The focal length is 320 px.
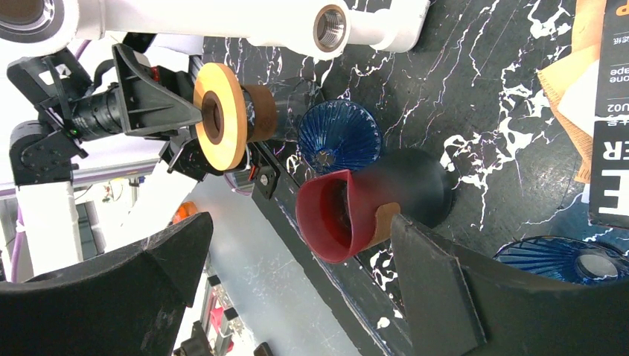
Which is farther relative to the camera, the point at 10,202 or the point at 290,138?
the point at 10,202

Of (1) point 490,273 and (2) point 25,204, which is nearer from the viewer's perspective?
(1) point 490,273

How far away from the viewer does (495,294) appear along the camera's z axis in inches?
2.50

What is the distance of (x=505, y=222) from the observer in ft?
0.916

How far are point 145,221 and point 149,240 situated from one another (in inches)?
18.56

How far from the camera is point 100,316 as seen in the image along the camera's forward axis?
0.236ft

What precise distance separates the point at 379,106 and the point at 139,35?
0.317m

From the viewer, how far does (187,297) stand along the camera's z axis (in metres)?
0.120

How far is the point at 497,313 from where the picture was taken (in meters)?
0.063

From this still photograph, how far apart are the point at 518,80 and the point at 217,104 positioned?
0.917 feet

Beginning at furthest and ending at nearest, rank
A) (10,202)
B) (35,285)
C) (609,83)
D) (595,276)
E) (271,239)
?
(10,202) → (271,239) → (595,276) → (609,83) → (35,285)

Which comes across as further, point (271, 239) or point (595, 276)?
point (271, 239)

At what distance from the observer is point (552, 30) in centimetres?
23.0

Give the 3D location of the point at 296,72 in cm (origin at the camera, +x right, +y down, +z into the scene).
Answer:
(-2.6, -15.1, 46.4)

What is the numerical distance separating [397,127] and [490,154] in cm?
9.9

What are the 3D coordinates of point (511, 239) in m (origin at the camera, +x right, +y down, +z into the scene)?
(0.171, 0.054, 0.278)

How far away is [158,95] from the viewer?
361mm

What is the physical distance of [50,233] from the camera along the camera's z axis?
429 mm

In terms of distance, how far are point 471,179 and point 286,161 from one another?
29.8 centimetres

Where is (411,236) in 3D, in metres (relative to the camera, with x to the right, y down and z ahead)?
(0.035, 0.021, 0.117)

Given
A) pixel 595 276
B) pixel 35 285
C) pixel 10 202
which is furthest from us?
pixel 10 202

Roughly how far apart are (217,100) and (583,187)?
331mm

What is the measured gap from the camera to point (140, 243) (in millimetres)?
105
